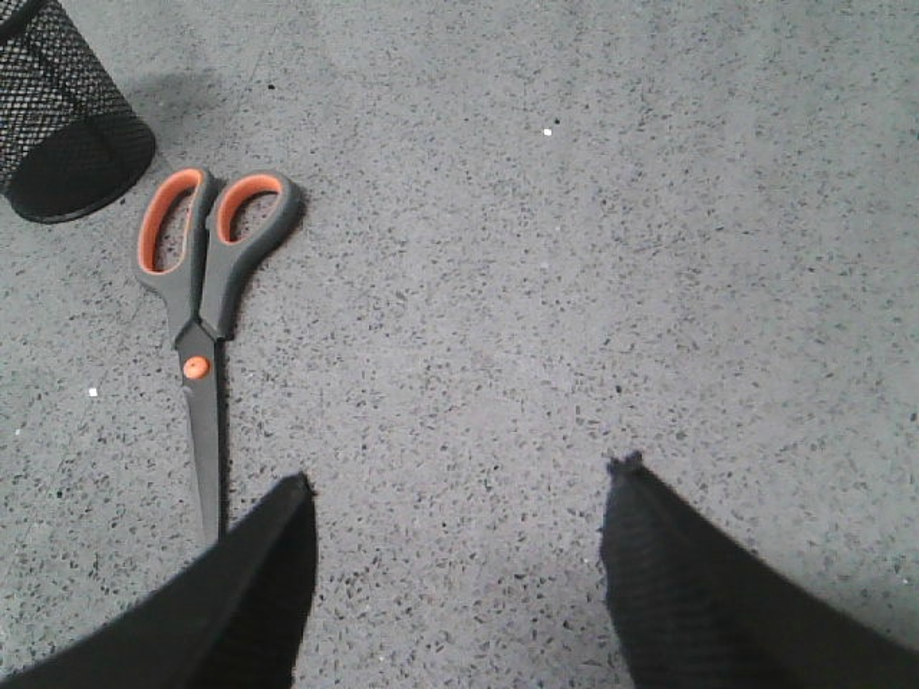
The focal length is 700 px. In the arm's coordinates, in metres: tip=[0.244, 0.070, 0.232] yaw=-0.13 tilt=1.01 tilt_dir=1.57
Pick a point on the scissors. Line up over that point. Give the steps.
Scissors: at (198, 290)
Going straight down, the gripper lands at: (556, 666)
Offset right in the picture ≈ -0.140 m
Offset up in the picture ≈ 0.159 m
Picture right, in the arm's axes = (cos(yaw), sin(yaw)) = (cos(-0.13), sin(-0.13)) = (0.992, -0.130)
Picture up, in the arm's axes = (-sin(yaw), cos(yaw)) = (0.130, 0.992)
Move = offset right * picture right + offset up * picture up = -0.140 * (0.992, -0.130) + 0.159 * (0.130, 0.992) = (-0.118, 0.176) m
Goal = tip + move = (0.244, 0.070) + (-0.118, 0.176) = (0.126, 0.246) m
Distance to move = sqrt((-0.118)^2 + 0.176^2) = 0.212 m
Lined up already (within 0.02 m)? 0.212 >= 0.02, so no
